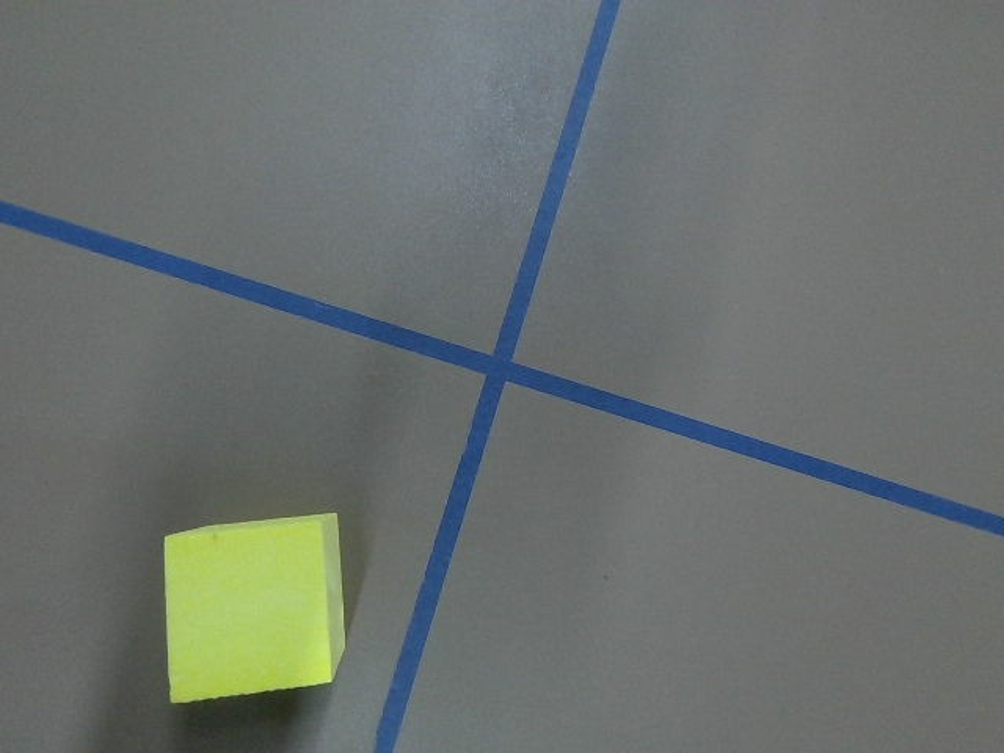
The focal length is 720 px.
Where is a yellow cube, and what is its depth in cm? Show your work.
Location: (256, 620)
Opposite edges: (245, 523), (261, 690)
Size in pixels = √((261 − 245)² + (690 − 523)²) = 168 px
Actual size ≈ 6.3 cm
Distance = focal length × actual size ÷ size in pixels = 720 × 6.3 ÷ 168 = 27.0 cm
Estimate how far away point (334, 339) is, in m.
0.35
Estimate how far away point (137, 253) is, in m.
0.35
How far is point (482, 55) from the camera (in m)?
0.38
